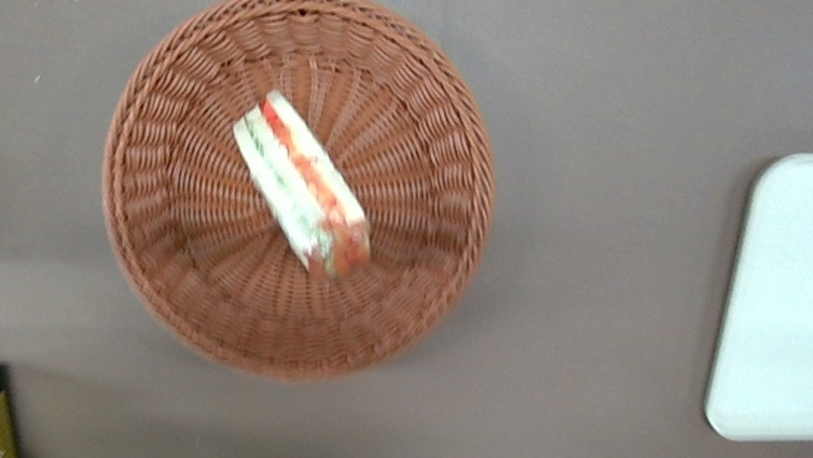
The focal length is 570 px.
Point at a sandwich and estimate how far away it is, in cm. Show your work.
Position in the image: (301, 183)
Opposite edges: (269, 206), (334, 167)
Size in pixels = sqrt((334 - 269)**2 + (206 - 167)**2) = 76 px
True size ~ 5.3 cm
Distance = focal length * true size / size in pixels = 570 * 5.3 / 76 = 39.8 cm
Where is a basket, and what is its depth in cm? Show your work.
Position in the image: (165, 256)
Opposite edges: (104, 183), (493, 183)
Size in pixels = 493 - 104 = 389 px
True size ~ 29.1 cm
Distance = focal length * true size / size in pixels = 570 * 29.1 / 389 = 42.6 cm
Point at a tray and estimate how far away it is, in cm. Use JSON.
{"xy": [767, 309], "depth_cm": 51.9}
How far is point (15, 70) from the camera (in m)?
0.452
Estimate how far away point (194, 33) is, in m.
0.398
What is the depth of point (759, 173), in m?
0.485
